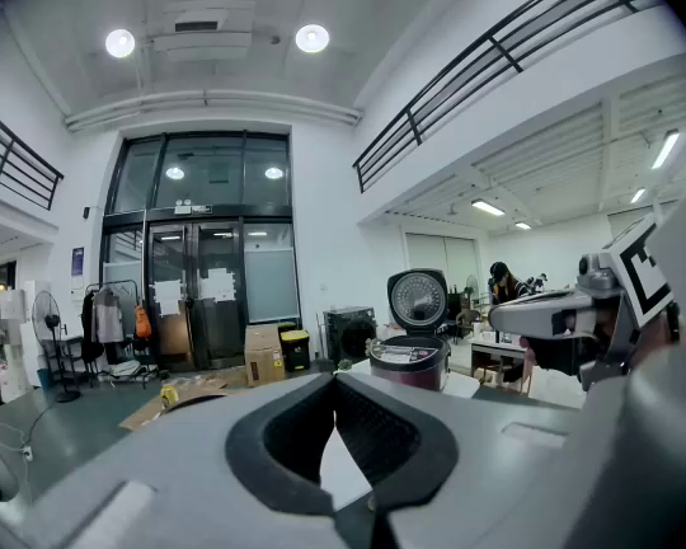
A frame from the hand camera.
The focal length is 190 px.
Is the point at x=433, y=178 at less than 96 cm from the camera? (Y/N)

N

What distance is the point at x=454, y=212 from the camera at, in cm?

308.3 cm

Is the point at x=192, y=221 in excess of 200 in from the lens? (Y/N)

N

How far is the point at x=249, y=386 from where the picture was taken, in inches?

80.8 in

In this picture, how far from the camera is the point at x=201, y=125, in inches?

101.4 in

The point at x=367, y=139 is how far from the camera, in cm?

341.9 cm

